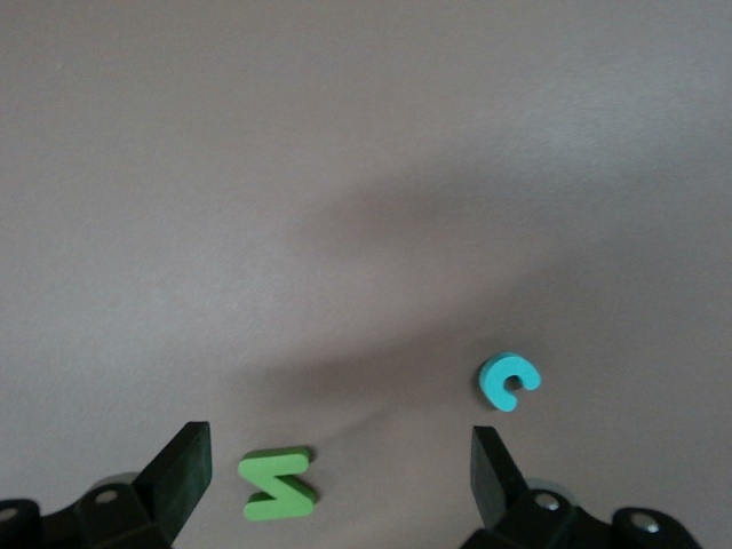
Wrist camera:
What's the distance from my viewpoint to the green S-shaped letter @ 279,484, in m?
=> Roughly 0.201 meters
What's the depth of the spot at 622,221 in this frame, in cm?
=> Roughly 20.3 centimeters
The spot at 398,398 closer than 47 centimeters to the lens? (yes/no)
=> Yes
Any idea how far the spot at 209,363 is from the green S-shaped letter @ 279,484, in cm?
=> Roughly 6.4 centimeters
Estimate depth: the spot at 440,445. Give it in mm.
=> Roughly 208 millimeters
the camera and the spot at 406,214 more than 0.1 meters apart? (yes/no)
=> Yes
